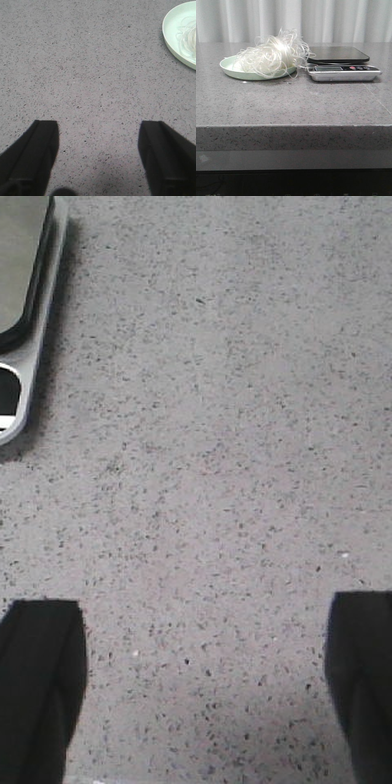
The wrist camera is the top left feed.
Question: what is distance between the pale green plate seen at (173, 34) and the spot at (45, 131)
Answer: Roughly 0.331 meters in a straight line.

Question: Distance of the spot at (12, 127) from the lens?
Answer: Somewhere near 0.277 meters.

Question: Is the spot at (185, 190) nearer to the point the photo was taken from than the spot at (44, 27)?
Answer: yes

Question: camera to the spot at (45, 131) longer than camera to the pale green plate seen at (173, 34)?
Answer: no

Question: Estimate the distance between the camera and the spot at (178, 18).
Answer: Maybe 0.377 meters.

Question: Distance from the spot at (178, 18) to the spot at (12, 127)?
Answer: Close to 0.345 meters.

